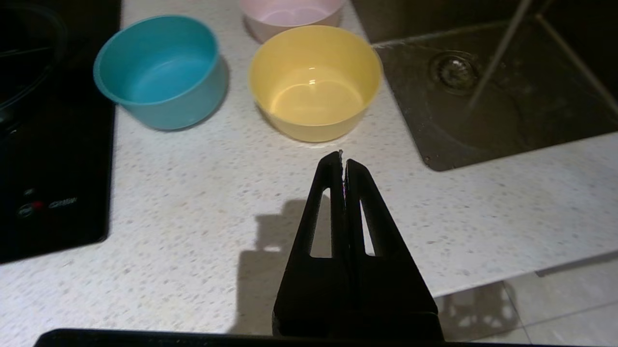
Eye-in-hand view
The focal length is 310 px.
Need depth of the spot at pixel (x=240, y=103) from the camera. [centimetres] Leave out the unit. 31.5
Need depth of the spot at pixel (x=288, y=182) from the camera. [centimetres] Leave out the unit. 27.5
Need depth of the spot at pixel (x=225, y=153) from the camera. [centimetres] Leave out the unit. 28.9
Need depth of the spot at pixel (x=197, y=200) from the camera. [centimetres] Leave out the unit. 26.9
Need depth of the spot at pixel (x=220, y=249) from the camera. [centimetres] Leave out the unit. 25.0
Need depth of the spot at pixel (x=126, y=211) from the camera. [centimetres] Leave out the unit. 26.6
